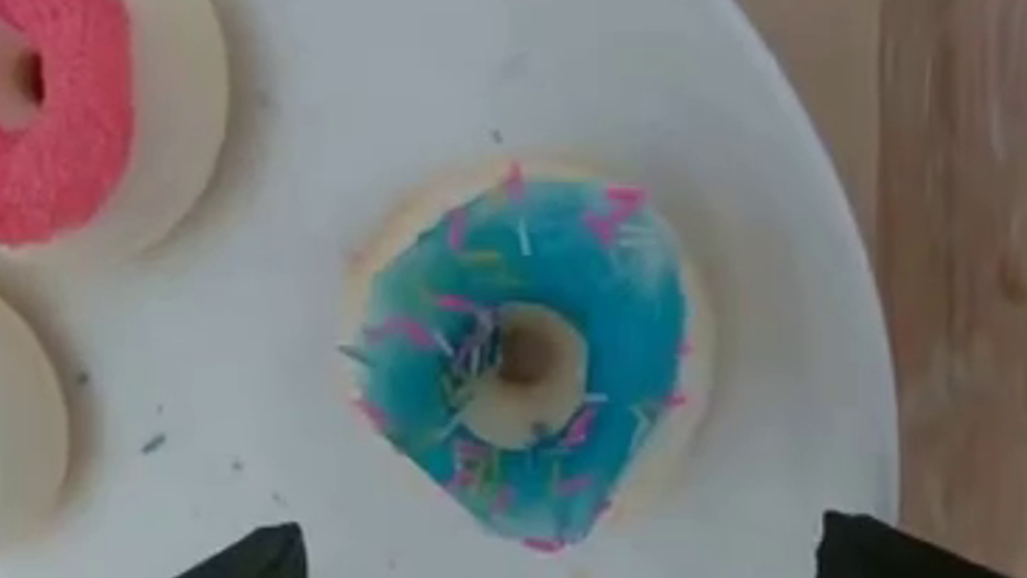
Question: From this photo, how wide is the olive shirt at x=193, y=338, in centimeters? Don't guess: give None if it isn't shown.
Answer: None

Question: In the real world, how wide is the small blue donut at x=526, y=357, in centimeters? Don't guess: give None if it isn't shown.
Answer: roughly 4.3 cm

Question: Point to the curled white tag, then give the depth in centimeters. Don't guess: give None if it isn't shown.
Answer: None

